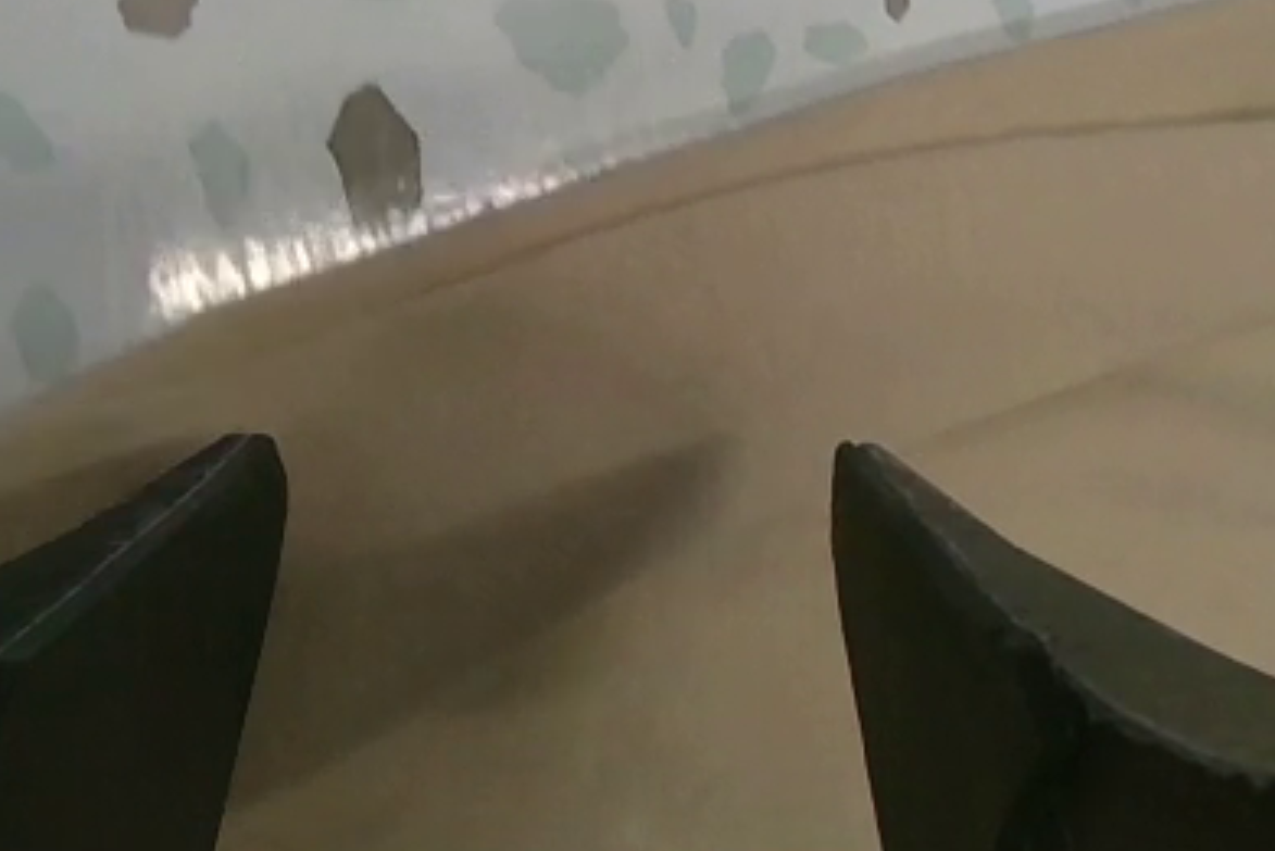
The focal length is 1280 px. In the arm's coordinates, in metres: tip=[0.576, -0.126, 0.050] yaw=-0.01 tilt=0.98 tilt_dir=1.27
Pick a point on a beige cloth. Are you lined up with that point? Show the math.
Beige cloth: at (1260, 330)
Where the gripper would land if lowered vertically: (481, 452)
Offset right in the image ≈ 0.155 m
Offset up in the image ≈ 0.019 m
Image right, in the arm's axes = (cos(yaw), sin(yaw)) = (cos(-0.01), sin(-0.01)) = (1.000, -0.010)
Image up, in the arm's axes = (-sin(yaw), cos(yaw)) = (0.010, 1.000)
Move = offset right * image right + offset up * image up = 0.155 * (1.000, -0.010) + 0.019 * (0.010, 1.000) = (0.155, 0.017) m
Goal = tip + move = (0.576, -0.126) + (0.155, 0.017) = (0.731, -0.109) m
Length of the move = sqrt(0.155^2 + 0.017^2) = 0.156 m
Lined up (within 0.02 m)? 0.156 >= 0.02, so no
